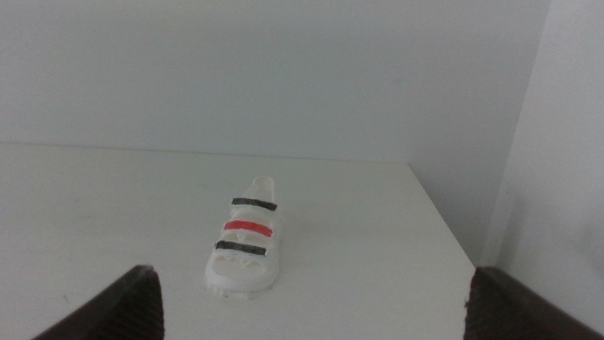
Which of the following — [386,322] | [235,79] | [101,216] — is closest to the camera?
[386,322]

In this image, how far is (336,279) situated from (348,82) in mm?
290

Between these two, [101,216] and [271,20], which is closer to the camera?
[101,216]

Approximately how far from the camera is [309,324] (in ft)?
1.229

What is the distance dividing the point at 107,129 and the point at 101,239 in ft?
0.757

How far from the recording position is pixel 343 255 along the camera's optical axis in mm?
465

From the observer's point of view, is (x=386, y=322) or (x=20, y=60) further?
(x=20, y=60)

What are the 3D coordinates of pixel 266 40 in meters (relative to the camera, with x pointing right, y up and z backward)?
(-0.042, 0.155, -0.606)

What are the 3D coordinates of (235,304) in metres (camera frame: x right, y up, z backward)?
(-0.051, -0.102, -0.386)

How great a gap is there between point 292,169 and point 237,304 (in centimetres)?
27.0

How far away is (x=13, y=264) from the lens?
0.405 metres

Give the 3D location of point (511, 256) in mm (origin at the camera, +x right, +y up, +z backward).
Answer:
(277, -114, -679)

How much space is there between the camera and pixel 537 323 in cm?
9.2

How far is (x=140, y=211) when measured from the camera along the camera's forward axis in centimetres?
49.9

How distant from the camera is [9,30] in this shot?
0.576 meters

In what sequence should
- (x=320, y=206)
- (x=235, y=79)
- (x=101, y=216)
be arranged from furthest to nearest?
(x=235, y=79), (x=320, y=206), (x=101, y=216)

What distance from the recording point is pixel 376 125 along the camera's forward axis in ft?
2.181

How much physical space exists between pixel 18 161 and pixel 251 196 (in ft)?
1.027

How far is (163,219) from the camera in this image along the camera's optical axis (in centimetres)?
49.1

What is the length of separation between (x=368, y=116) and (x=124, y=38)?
1.032 ft

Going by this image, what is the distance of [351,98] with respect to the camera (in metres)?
0.646

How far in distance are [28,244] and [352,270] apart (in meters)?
0.280
